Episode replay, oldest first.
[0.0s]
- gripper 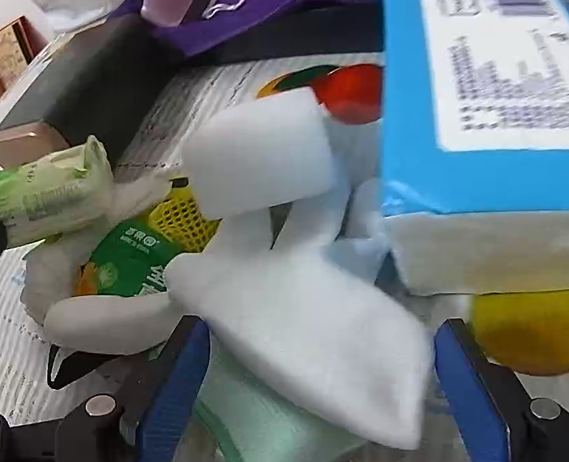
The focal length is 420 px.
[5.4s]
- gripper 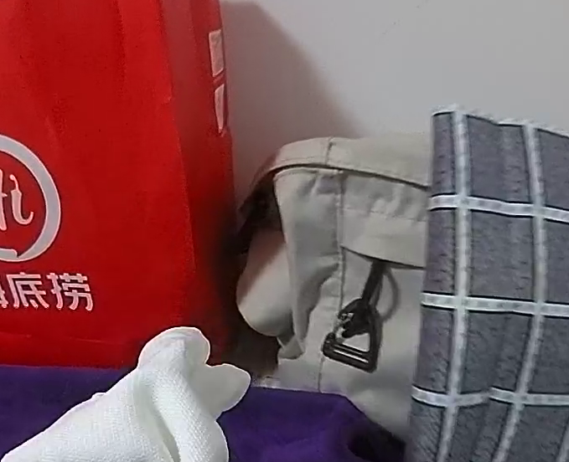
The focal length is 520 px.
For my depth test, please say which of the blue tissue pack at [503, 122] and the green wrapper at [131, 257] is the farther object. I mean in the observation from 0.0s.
The green wrapper is the farther one.

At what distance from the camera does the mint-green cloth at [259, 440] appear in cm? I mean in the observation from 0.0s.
That's 12 centimetres.

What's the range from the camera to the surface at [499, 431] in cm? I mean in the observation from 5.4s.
I'd say 22 centimetres.

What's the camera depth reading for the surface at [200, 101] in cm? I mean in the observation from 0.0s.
It's 26 centimetres away.

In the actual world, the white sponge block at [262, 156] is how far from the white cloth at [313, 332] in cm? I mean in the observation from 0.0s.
Looks like 6 centimetres.

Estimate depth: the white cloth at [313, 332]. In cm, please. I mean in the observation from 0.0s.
12 centimetres.

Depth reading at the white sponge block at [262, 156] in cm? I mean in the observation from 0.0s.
It's roughly 14 centimetres from the lens.

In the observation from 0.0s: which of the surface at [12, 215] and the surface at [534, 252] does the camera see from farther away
The surface at [12, 215] is deeper.

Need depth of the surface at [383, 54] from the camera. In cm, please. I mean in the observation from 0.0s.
The surface at [383, 54] sits about 24 centimetres away.

